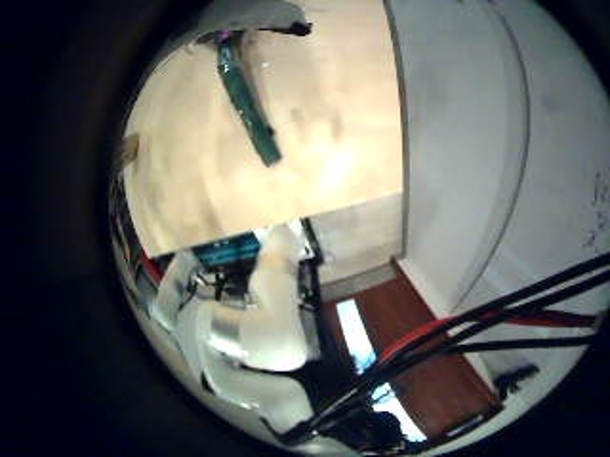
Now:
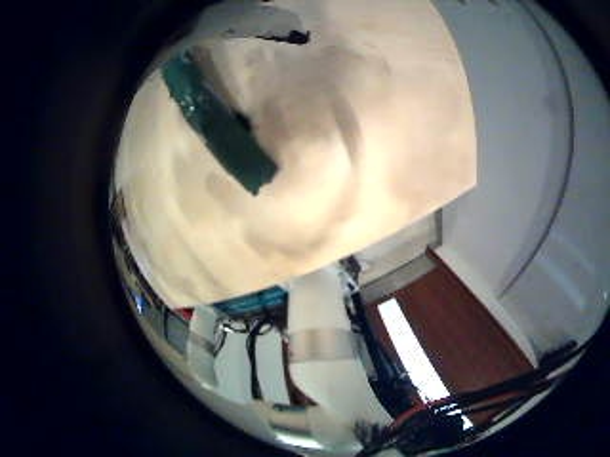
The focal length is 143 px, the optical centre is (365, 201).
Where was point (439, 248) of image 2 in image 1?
[402, 260]
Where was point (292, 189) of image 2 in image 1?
[287, 169]
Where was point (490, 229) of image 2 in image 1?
[446, 246]
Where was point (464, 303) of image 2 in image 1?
[418, 314]
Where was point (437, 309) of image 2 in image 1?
[392, 315]
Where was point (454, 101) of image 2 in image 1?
[389, 136]
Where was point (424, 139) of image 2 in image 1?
[362, 157]
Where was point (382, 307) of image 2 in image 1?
[340, 306]
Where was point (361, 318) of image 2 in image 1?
[316, 304]
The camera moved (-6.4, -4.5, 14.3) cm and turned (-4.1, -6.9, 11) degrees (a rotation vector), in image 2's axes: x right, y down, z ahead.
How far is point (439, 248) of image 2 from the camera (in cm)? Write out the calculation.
Match in image 1: (402, 260)
Lens distortion: too large to triangulate
Depth by eye ≈ 143.1 cm
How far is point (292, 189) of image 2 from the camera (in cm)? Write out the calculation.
Match in image 1: (287, 169)
Lens distortion: too large to triangulate
Depth by eye ≈ 14.1 cm
